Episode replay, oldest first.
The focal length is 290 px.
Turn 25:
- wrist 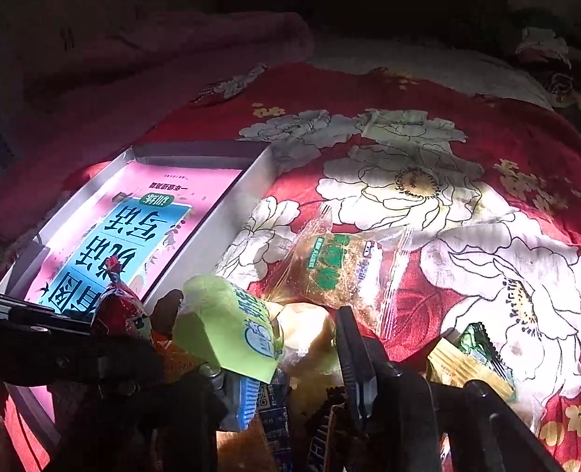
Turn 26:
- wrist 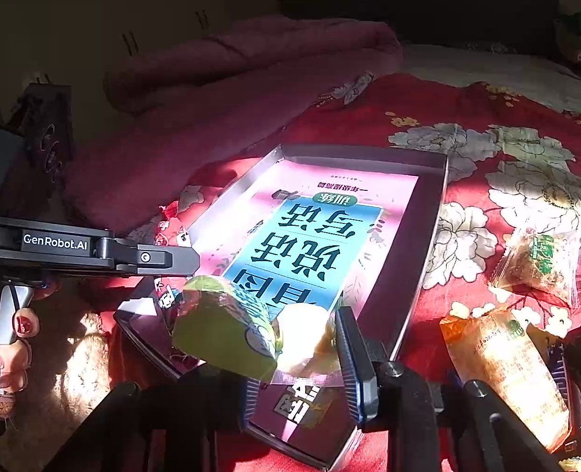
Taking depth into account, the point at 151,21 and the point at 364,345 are 274.0 cm apart.
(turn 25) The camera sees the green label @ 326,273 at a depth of 14.3 cm.
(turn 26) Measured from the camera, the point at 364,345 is 9.0 cm away.
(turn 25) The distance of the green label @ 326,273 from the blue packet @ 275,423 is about 7.7 cm.
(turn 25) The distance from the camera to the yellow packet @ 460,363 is 7.7 cm.
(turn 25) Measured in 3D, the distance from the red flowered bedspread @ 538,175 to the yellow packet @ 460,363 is 27.4 cm.
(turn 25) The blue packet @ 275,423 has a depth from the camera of 10.4 cm.
